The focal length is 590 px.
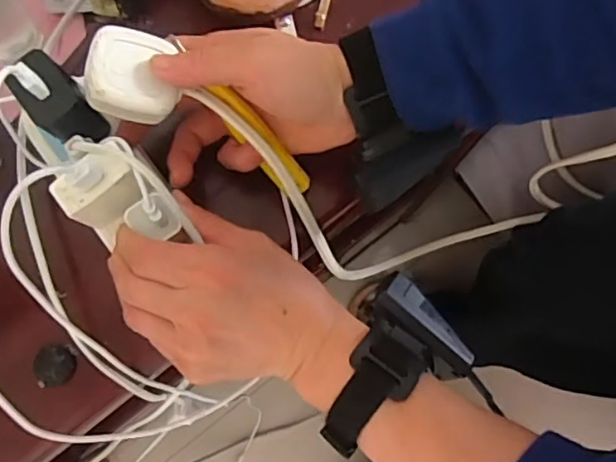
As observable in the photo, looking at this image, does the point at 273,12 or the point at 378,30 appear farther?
the point at 273,12

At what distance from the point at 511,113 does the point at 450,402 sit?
6.30 inches

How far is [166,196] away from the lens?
0.325 m

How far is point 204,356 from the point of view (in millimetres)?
310

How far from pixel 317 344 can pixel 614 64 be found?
20.6 cm

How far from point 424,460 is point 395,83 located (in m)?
0.199

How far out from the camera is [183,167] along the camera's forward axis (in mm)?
369

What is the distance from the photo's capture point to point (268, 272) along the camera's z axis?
1.065 feet

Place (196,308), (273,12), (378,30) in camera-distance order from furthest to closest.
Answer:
(273,12) → (378,30) → (196,308)

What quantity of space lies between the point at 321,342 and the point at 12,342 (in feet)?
0.716

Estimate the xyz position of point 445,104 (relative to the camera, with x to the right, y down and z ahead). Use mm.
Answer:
(75, -69, 332)

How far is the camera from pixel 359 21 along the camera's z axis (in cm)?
43.9

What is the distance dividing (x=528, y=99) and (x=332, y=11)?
178mm

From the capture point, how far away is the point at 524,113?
0.332m

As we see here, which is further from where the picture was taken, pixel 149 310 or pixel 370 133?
pixel 370 133

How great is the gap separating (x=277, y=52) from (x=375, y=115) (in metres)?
0.065

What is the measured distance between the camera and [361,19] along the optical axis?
0.439m

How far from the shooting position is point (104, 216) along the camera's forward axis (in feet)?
1.184

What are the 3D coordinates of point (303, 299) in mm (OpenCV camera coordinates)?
(-3, 39, 333)

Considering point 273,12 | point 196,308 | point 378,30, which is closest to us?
point 196,308

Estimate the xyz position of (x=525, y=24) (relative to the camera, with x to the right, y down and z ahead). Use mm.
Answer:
(106, -101, 300)

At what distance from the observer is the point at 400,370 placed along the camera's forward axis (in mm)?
316
